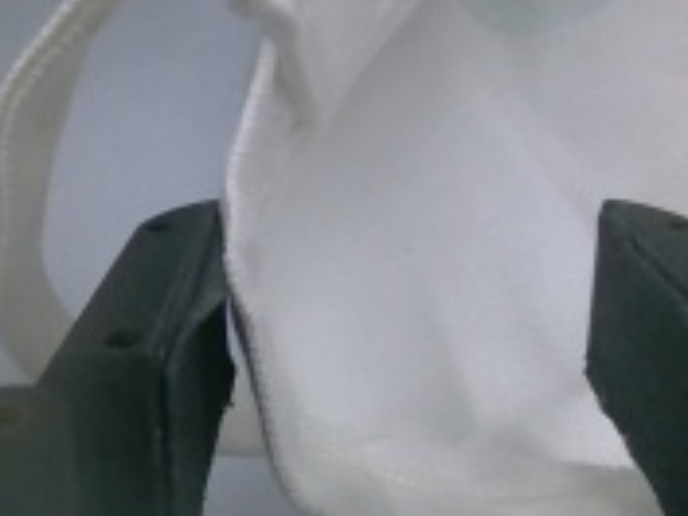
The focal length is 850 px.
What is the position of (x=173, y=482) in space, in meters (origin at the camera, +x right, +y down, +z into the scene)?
(-0.015, 0.019, 0.074)

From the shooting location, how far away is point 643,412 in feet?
0.29

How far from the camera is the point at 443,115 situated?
0.719 ft

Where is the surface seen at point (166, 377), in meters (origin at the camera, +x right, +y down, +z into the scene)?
(-0.015, 0.010, 0.071)

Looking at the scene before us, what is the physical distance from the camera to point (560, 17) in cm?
22.6

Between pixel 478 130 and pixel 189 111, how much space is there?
0.08m

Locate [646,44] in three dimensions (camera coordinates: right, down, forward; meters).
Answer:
(0.078, -0.055, 0.217)

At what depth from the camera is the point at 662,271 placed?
0.08 m

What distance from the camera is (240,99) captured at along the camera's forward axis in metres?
0.24

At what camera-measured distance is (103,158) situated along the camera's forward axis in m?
0.24

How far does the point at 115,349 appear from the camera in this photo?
71mm

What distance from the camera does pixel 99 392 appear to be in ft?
0.23

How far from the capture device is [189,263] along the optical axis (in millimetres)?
87
